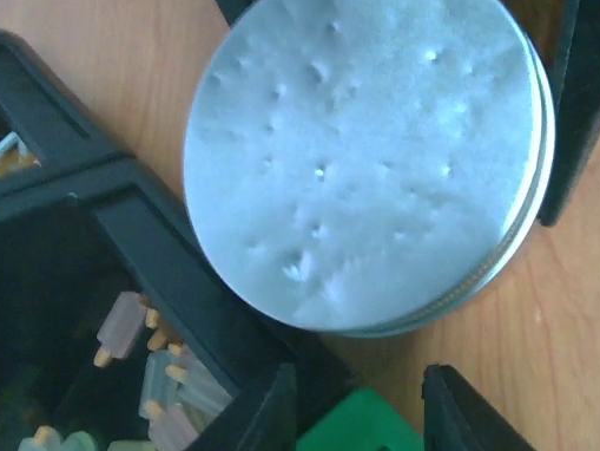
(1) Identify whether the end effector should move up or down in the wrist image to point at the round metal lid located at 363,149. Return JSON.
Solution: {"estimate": "up"}
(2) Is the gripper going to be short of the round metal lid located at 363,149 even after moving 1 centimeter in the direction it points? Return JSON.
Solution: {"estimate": true}
